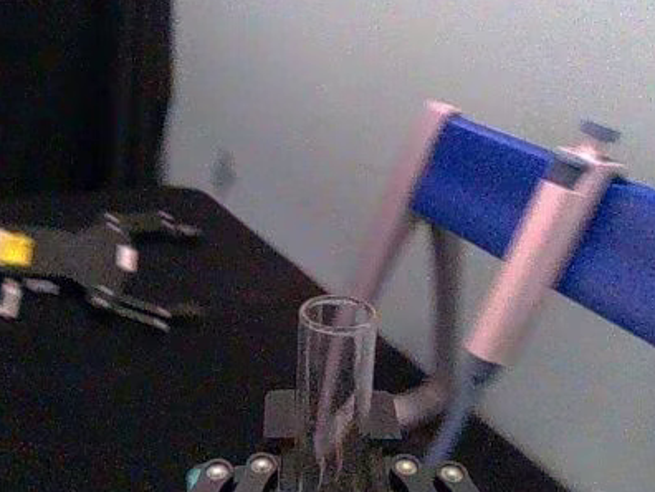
Guess how far the spot at pixel x=138, y=469 is from the lens. Answer in m. Tell me briefly. Looks like 0.467 meters.
Depth-wise, which is further back, the spot at pixel x=296, y=72 or the spot at pixel x=513, y=249? Answer in a sentence. It's the spot at pixel x=296, y=72.
How far off is the spot at pixel x=247, y=411 from whoever took this picture in m? Answer in a sentence. It's roughly 0.543 meters from the lens.
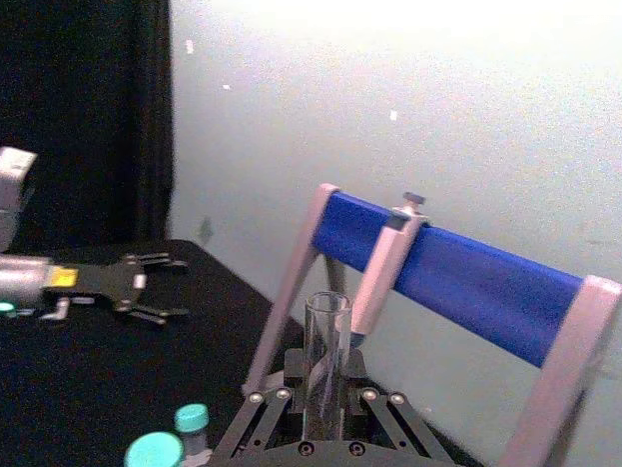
Guess how far the spot at pixel x=166, y=276 is from the lens. Answer in m. Tell me briefly. Looks like 0.780 meters.
Depth-wise, which is further back, the spot at pixel x=176, y=194 or the spot at pixel x=523, y=262? Answer in a sentence. It's the spot at pixel x=176, y=194.
How far off is the spot at pixel x=469, y=30 from whoever took this picture in m? Answer in a sentence. It's roughly 0.421 meters from the lens.
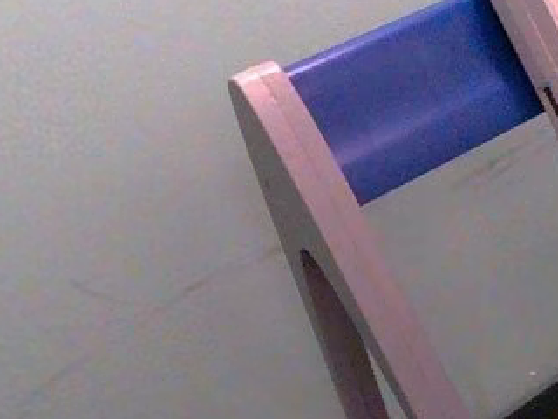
Guess how far the spot at pixel x=393, y=343 is from the lens. Answer in m. Tell me briefly. Looks like 0.280 meters.
Depth-wise, which is further back, the spot at pixel x=283, y=210 or the spot at pixel x=246, y=255? Answer in a sentence. It's the spot at pixel x=246, y=255.
How far off is the spot at pixel x=159, y=379 from whoever took this picture in m? Answer in a sentence. It's roughly 0.431 meters from the lens.
